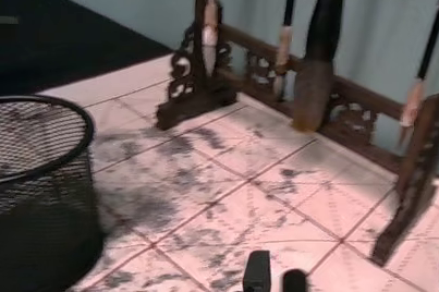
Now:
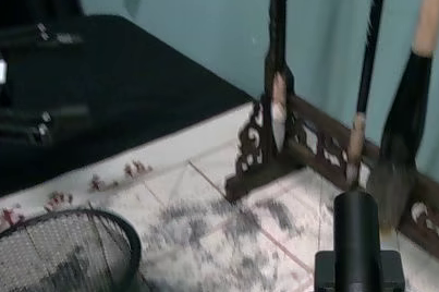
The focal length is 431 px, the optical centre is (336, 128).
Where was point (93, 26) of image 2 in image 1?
out of view
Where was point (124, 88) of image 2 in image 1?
[38, 35]
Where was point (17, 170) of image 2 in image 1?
out of view
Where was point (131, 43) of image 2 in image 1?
out of view
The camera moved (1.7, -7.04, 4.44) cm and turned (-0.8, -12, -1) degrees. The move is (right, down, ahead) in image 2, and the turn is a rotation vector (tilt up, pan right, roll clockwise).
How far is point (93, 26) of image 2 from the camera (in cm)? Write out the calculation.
In image 1: out of view, so can't triangulate
Estimated depth ≈ 60.5 cm
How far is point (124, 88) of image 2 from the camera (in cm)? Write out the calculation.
In image 1: (38, 35)
Lens distortion: small
Corrected for the turn = (38, 35) rotated by (0.8, 12, 1) degrees = (157, 35)
Parallax in y = 35 - 88 = -53 px
Pixels from centre = 35 - 128 = -93 px
Depth = (focal length * move down - pixels from centre * move ahead) / parallax = (431 * (-7.04) - (-93) * 4.44) / (-53) = (-3034.24 - (-412.92)) / (-53) = -2621.32 / (-53) = 49.5 cm
